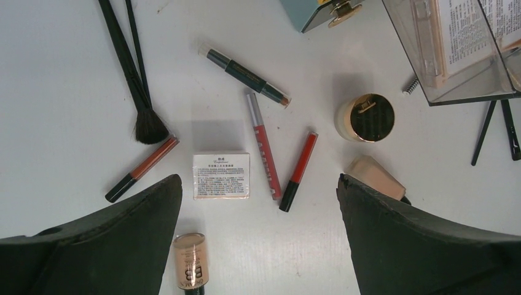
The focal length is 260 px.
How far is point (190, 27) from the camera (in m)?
0.31
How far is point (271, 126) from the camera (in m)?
0.33
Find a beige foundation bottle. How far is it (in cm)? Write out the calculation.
Location: (188, 243)
Edges: (175, 265), (207, 263)
Span in pixels = √((207 − 175)² + (265 − 263)²) = 32 px
Actual span ≈ 3.4 cm
Distance = focal length × actual span ÷ span in pixels = 260 × 3.4 ÷ 32 = 27.6 cm
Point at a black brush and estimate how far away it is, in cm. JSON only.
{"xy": [152, 132], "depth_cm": 29.7}
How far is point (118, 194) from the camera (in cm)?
29.9
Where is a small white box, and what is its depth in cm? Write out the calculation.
Location: (221, 169)
Edges: (193, 176), (249, 175)
Span in pixels = √((249 − 193)² + (176 − 175)²) = 56 px
Actual span ≈ 5.6 cm
Distance = focal length × actual span ÷ span in pixels = 260 × 5.6 ÷ 56 = 26.0 cm
